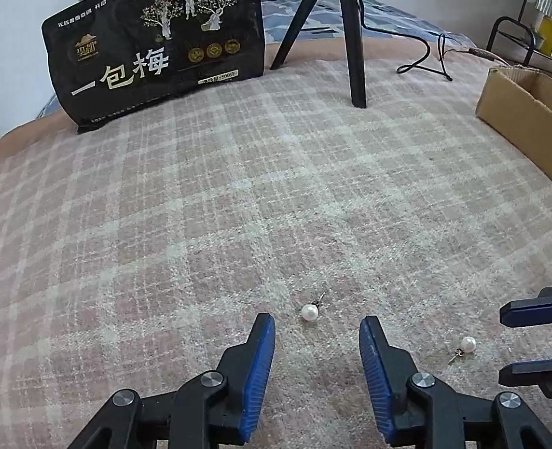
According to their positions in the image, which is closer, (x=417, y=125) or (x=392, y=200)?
(x=392, y=200)

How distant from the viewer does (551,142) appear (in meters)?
0.184

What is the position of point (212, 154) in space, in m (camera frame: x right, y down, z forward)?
(-0.051, -0.055, 0.226)

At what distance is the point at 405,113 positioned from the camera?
0.260 meters

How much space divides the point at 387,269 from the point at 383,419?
10.3cm

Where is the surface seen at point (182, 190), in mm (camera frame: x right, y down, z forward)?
(-67, -25, 203)

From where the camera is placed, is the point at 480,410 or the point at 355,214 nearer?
the point at 480,410

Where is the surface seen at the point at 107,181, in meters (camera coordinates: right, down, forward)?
(-0.141, -0.038, 0.218)

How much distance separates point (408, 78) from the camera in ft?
1.030

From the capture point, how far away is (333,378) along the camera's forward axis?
0.123m

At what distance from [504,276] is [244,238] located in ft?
0.545

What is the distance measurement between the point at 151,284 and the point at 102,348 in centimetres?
4.8

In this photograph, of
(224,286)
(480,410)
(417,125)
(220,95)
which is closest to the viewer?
(480,410)

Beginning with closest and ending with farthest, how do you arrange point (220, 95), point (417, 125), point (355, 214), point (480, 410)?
point (480, 410) → point (355, 214) → point (417, 125) → point (220, 95)

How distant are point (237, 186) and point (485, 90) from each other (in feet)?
0.917

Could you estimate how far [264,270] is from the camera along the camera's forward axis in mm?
161

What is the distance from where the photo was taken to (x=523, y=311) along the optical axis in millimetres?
98

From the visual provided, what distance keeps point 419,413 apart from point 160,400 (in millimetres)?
73

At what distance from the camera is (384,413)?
0.211 ft

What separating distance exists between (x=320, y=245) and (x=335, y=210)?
0.028 meters

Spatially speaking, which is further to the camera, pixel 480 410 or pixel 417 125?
pixel 417 125

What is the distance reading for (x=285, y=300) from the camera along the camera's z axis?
0.149 meters

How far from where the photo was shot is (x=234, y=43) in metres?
0.278
